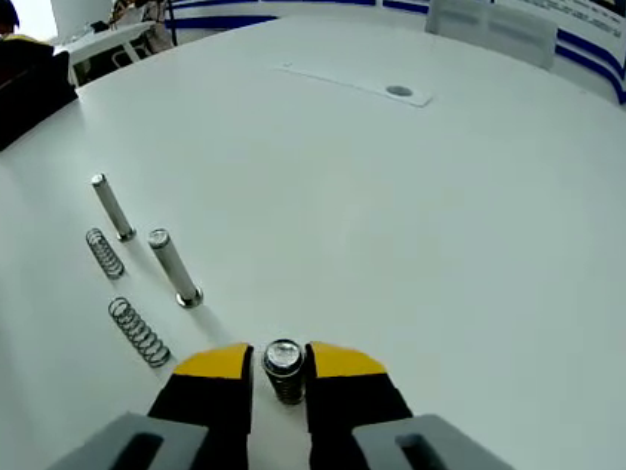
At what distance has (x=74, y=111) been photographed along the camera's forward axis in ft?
1.439

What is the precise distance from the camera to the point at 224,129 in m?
0.336

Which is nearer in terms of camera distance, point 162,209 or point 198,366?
point 198,366

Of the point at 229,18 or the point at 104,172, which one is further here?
the point at 229,18

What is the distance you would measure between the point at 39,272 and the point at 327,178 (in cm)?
26.9

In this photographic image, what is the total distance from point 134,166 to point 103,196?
122 mm

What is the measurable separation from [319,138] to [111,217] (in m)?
0.216

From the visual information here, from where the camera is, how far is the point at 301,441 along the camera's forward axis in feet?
0.425

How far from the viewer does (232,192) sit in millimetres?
258

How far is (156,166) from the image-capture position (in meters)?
0.288

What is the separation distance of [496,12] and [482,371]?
973mm

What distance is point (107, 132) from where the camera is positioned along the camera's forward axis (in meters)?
0.356

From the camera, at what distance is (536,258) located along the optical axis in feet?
0.654

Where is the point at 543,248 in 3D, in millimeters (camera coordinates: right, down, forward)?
(189, 17, 205)

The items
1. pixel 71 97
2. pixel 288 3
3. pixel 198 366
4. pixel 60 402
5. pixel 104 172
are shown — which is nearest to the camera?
pixel 198 366

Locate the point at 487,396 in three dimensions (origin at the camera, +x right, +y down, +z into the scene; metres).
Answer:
(0.098, 0.092, 0.138)

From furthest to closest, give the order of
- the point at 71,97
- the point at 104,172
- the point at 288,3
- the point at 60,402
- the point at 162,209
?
the point at 288,3 → the point at 71,97 → the point at 104,172 → the point at 162,209 → the point at 60,402

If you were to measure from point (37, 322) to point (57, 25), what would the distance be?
184.62 inches

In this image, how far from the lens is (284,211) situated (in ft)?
0.789

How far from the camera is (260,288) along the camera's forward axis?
193mm

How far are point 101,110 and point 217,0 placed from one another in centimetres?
321.7

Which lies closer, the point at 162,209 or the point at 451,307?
the point at 451,307

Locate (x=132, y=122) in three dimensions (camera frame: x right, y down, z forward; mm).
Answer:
(-255, -156, 371)
